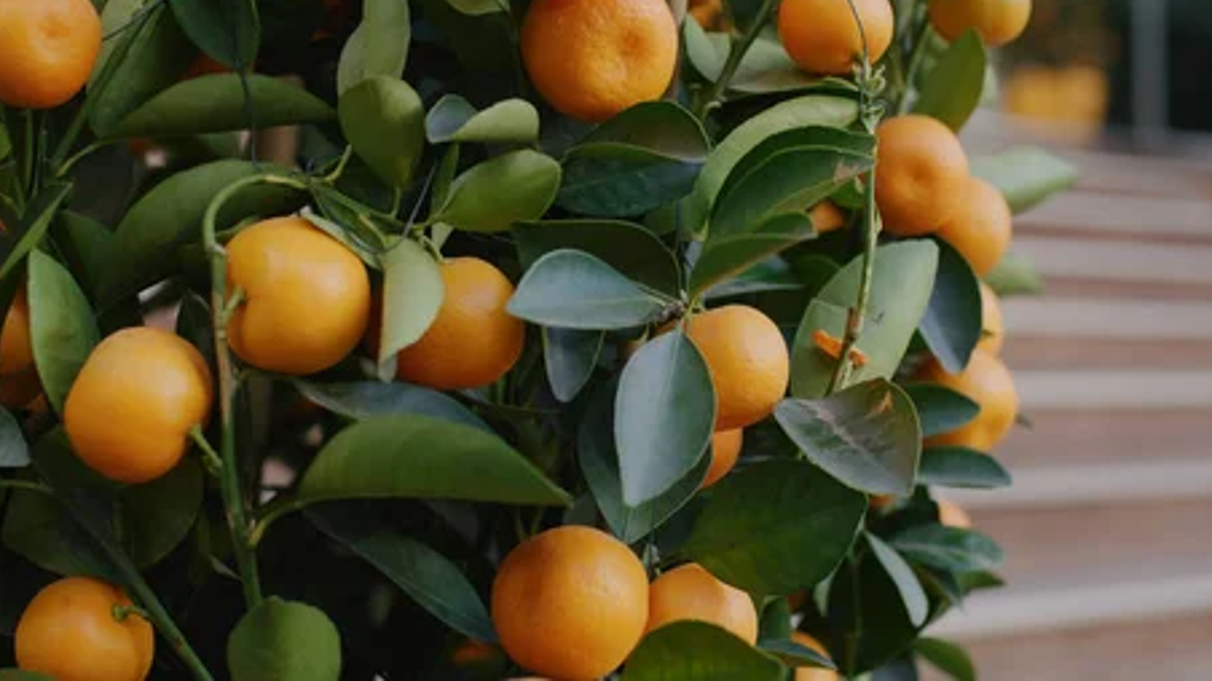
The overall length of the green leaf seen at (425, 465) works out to 7.0cm.
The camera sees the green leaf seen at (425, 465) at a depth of 62.9cm.
